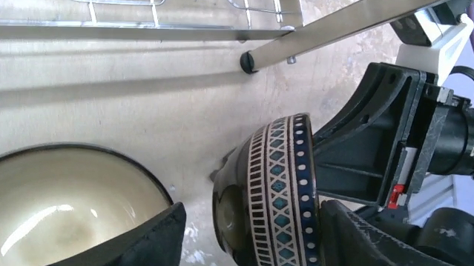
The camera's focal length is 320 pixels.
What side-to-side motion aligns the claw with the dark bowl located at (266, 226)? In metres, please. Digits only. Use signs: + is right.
0.004
